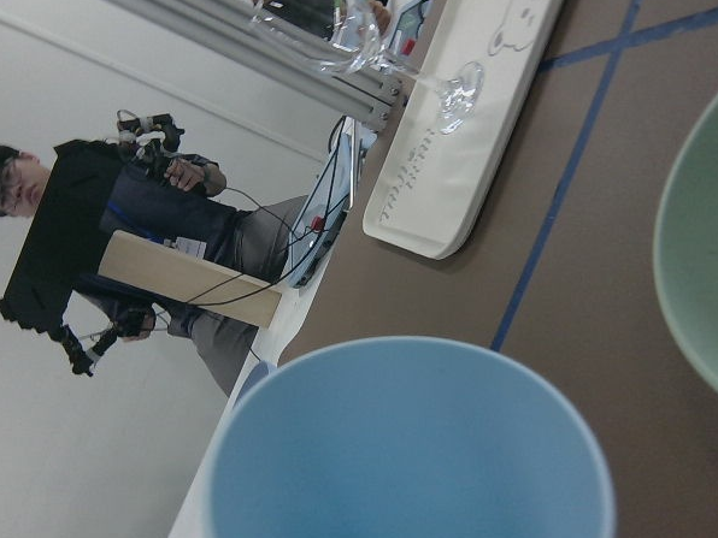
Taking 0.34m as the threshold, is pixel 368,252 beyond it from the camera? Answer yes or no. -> yes
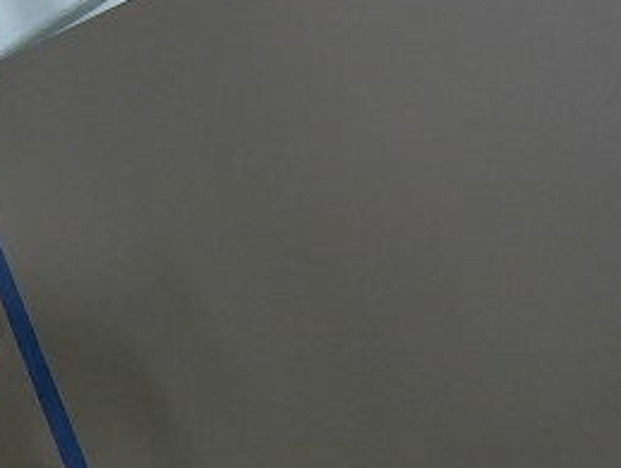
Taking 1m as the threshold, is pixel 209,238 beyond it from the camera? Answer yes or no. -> no
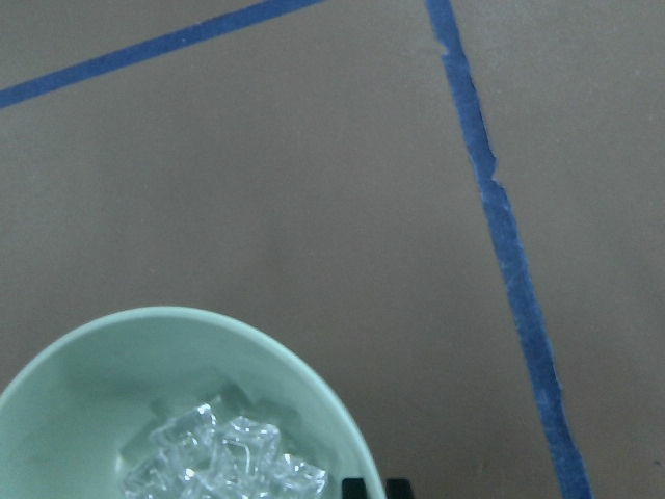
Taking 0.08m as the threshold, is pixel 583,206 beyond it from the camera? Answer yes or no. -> yes
